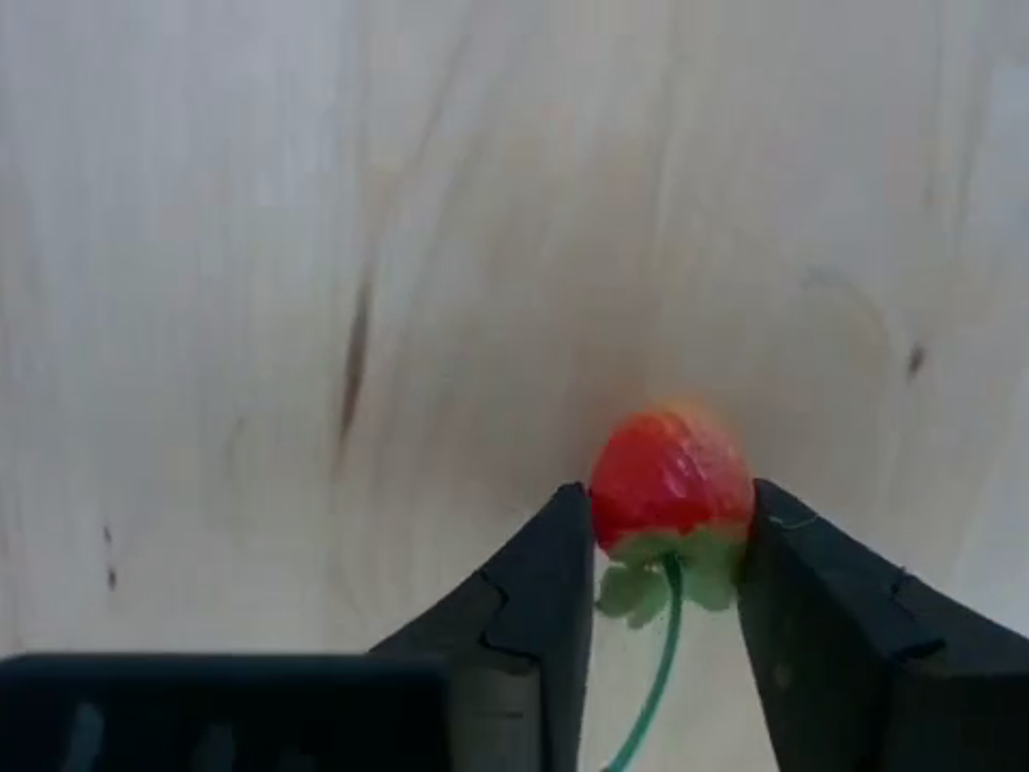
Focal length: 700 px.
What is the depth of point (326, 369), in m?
0.10
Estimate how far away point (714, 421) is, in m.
0.11
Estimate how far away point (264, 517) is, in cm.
10.6
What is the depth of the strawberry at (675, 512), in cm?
9.3
